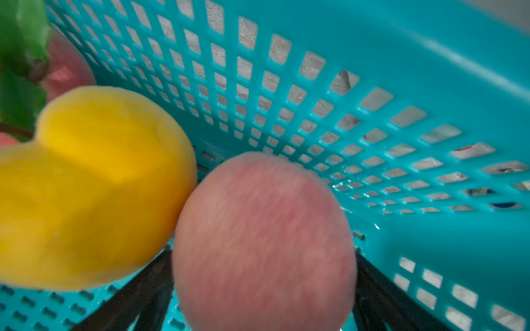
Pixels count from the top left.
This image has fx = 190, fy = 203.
In the eye-in-hand camera, how far vertically is the teal basket at column 381, row 91 from the gripper's approach line? No need to be exact.
up: 80 millimetres
For alignment with the teal basket at column 381, row 91, what lateral step should the arm take? No need to be exact.
right: 35 millimetres
